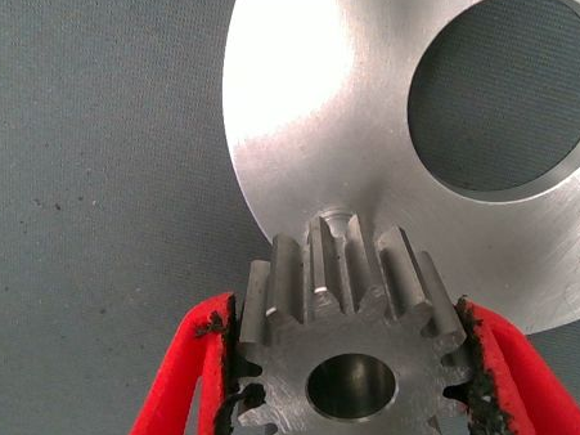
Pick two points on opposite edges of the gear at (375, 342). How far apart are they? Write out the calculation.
Actual span ≈ 3.5 cm
Opposite edges: (241, 342), (462, 342)
Apparent span = 462 − 241 = 221 px
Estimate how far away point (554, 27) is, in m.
0.122
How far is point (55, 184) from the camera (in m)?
0.134
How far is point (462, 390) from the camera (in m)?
0.085
